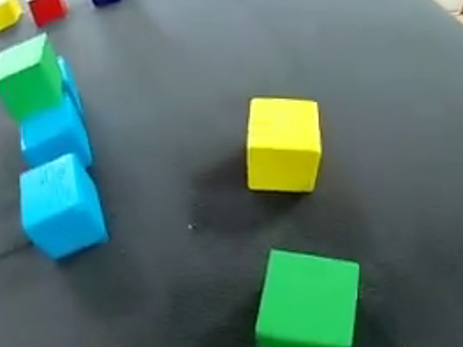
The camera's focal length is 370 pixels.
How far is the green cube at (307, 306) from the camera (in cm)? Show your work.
True span ≈ 3.1 cm
Edges: (260, 300), (356, 314)
Span in the image = √((356 − 260)² + (314 − 300)²) = 97 px
Depth = focal length × true span ÷ span in the image = 370 × 3.1 ÷ 97 = 11.8 cm
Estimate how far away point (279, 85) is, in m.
0.212
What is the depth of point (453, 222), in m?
0.165
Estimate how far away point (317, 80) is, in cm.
21.6
